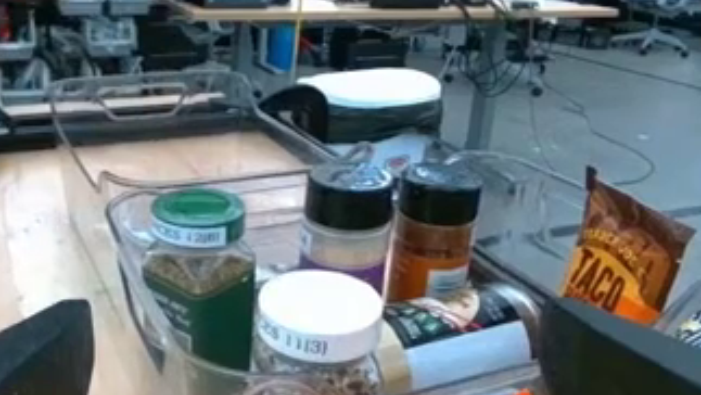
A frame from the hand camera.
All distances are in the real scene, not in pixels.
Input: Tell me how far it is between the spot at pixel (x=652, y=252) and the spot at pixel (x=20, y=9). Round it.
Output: 2.3 meters
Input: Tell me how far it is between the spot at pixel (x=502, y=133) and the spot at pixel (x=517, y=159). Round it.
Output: 0.7 meters
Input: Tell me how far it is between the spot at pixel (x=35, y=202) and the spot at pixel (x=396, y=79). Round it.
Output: 1.8 meters
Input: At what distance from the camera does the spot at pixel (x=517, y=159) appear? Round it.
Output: 3.3 meters
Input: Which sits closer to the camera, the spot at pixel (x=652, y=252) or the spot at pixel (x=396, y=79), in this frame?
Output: the spot at pixel (x=652, y=252)
